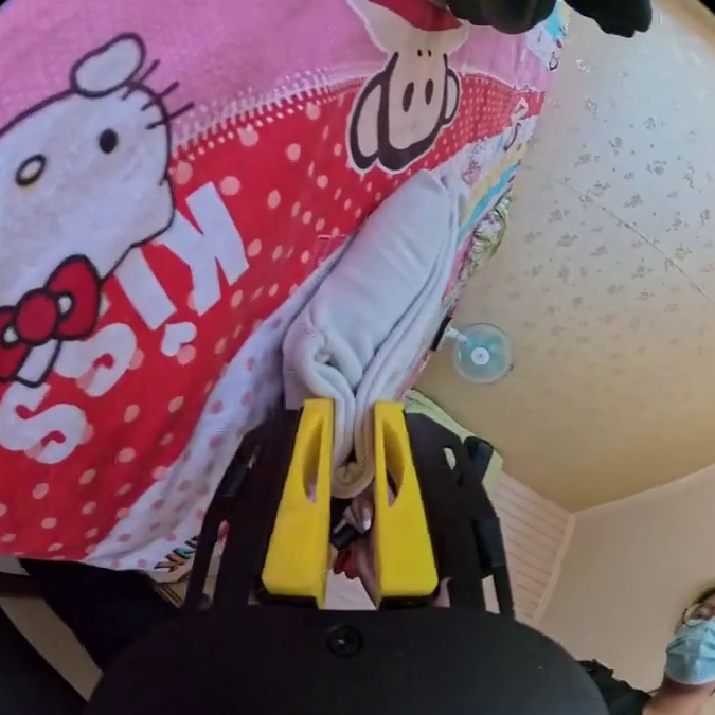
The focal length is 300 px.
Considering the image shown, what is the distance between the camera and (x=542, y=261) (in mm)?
1234

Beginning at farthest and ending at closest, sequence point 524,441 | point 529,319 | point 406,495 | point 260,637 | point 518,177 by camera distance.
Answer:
point 524,441
point 529,319
point 518,177
point 406,495
point 260,637

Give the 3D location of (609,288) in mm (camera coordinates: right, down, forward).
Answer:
(1178, -378, 1101)

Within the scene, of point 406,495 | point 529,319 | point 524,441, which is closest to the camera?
point 406,495

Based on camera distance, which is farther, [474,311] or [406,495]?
[474,311]

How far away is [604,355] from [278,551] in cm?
186.3

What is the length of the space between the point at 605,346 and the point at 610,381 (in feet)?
0.857

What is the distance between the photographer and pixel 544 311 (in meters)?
1.396

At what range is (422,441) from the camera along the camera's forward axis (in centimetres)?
9.7

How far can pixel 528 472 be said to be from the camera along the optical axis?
238.0 cm

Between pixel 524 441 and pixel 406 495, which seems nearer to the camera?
pixel 406 495

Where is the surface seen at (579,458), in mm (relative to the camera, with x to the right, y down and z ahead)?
(1791, 731, 1887)

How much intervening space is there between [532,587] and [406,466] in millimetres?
3199

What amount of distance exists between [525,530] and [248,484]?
10.238 ft

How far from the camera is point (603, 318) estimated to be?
120.5cm

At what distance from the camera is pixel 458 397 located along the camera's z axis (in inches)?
88.43

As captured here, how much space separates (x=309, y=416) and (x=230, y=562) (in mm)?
59

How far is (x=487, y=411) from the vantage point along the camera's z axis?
2.155 m

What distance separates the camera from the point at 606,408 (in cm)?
148.4

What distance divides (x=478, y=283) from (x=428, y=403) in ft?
3.891

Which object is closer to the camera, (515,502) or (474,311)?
(474,311)

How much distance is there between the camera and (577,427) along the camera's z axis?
1723mm

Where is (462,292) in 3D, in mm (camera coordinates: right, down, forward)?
(585, -375, 1615)
